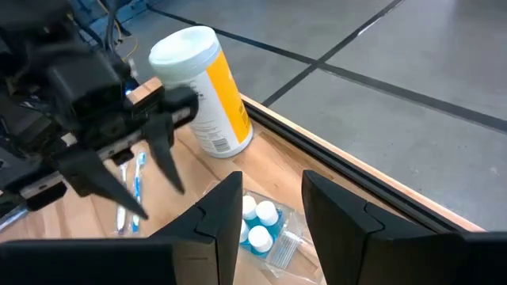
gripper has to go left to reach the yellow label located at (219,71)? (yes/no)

Yes

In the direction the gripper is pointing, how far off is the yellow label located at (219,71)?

Around 0.295 metres

